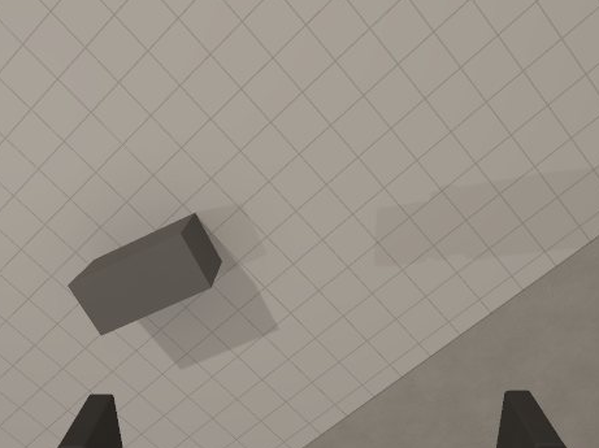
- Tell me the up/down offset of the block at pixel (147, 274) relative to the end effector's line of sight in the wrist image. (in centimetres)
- 0.6 cm up
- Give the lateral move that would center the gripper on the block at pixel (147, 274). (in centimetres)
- 6.3 cm left
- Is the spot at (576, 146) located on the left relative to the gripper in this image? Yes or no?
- No
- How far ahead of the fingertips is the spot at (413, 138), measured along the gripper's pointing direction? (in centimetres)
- 11.7 cm
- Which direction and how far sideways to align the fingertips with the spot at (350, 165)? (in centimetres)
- 1.8 cm right
